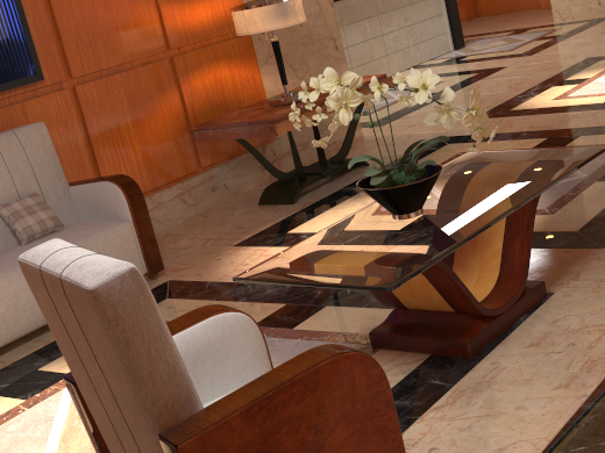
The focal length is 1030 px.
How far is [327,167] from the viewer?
6925mm

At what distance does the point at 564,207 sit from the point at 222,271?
1833 mm

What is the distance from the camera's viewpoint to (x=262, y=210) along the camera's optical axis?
6662 mm

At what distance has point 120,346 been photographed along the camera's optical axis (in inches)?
91.2

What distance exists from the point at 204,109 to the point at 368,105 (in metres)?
3.35

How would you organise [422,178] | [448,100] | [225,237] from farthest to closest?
[225,237] → [422,178] → [448,100]

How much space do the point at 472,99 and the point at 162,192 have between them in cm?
354

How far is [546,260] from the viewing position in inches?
178

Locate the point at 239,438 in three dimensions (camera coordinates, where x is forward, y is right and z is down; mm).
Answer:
(2372, -140, 478)

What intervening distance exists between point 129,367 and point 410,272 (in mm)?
1202

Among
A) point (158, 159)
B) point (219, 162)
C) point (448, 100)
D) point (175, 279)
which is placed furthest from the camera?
point (219, 162)

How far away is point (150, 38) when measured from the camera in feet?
21.7

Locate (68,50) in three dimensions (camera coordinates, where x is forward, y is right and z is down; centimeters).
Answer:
(616, -135, -103)

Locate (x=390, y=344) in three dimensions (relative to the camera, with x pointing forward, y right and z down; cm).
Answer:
(398, 34, 46)

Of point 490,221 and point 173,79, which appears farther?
point 173,79

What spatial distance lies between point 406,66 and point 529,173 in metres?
7.67

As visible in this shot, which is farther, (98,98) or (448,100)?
(98,98)

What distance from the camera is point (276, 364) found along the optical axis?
4135 mm

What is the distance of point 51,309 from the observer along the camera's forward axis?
2.63 meters

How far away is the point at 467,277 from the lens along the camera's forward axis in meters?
4.18

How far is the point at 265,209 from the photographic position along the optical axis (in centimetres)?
667

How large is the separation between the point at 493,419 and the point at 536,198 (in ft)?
3.75
